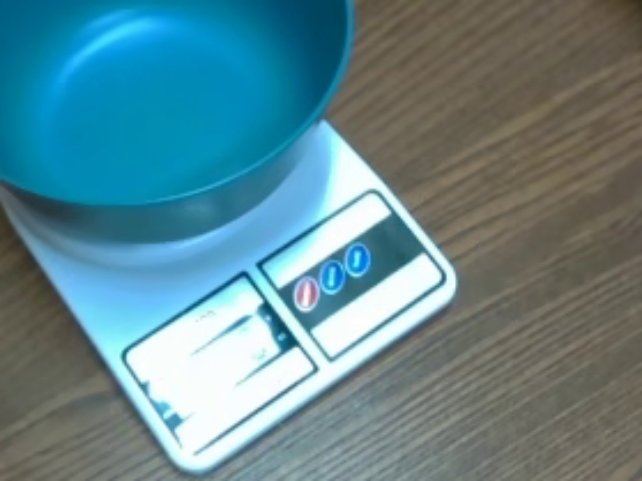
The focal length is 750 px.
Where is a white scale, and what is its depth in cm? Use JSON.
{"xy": [233, 316], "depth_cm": 33.0}
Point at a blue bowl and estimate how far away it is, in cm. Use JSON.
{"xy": [136, 54], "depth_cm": 35.9}
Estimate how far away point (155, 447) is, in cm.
33.1
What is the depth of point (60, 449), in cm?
33.4
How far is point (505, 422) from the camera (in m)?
0.326
